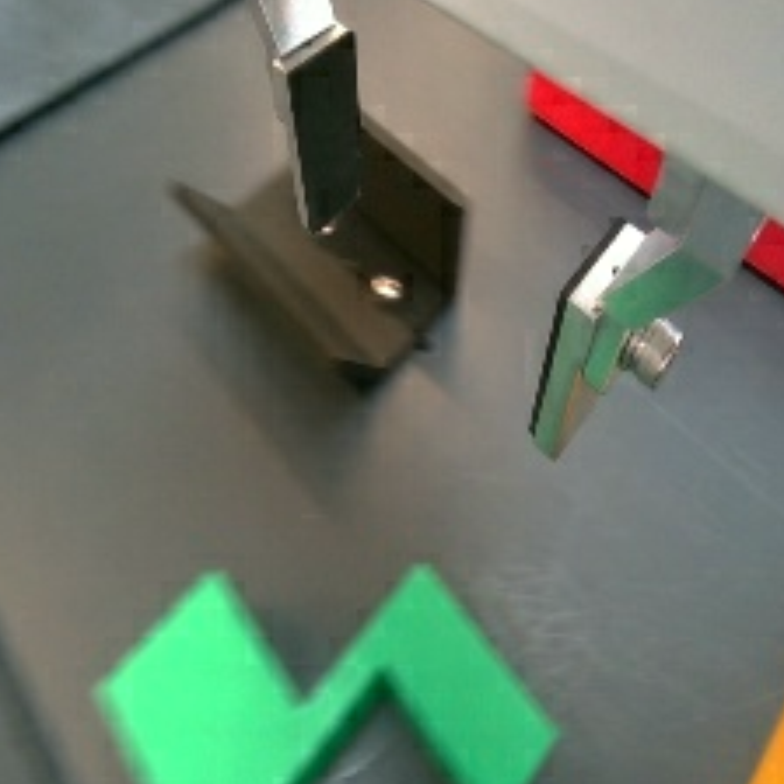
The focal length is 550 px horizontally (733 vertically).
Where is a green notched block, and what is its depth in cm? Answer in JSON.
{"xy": [215, 736], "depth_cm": 17.2}
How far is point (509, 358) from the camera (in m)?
0.27
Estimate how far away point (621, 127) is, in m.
0.31
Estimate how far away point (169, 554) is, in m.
0.23
